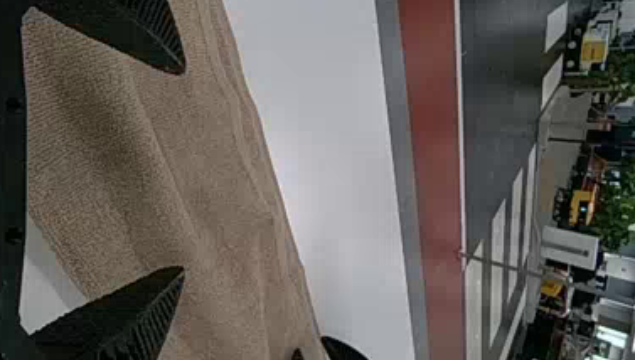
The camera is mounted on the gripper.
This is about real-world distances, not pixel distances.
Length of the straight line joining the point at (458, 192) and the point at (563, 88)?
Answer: 5.57 m.
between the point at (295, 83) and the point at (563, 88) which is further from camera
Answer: The point at (563, 88).
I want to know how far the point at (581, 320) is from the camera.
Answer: 7.92 m.
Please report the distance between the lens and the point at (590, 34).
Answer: 6.90 m.
